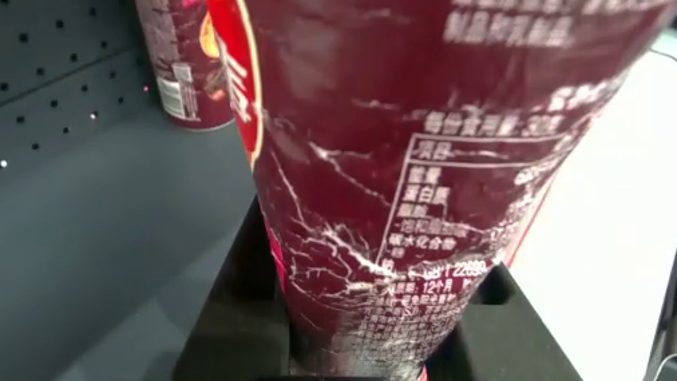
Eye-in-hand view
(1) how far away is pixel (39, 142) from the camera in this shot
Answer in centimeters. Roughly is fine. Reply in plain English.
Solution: From the lens, pixel (39, 142) is about 30 cm away.
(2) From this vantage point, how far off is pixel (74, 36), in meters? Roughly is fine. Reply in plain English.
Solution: The distance between the lens and pixel (74, 36) is 0.29 m.
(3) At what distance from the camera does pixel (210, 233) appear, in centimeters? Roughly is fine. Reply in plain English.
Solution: Relative to the camera, pixel (210, 233) sits at a depth of 29 cm.
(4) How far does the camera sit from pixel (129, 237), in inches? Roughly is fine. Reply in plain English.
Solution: Measured from the camera, pixel (129, 237) is 11 in away.
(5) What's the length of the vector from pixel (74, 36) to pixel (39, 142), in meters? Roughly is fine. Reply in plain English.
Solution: Pixel (74, 36) and pixel (39, 142) are 0.08 m apart.
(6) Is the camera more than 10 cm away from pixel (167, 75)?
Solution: Yep.
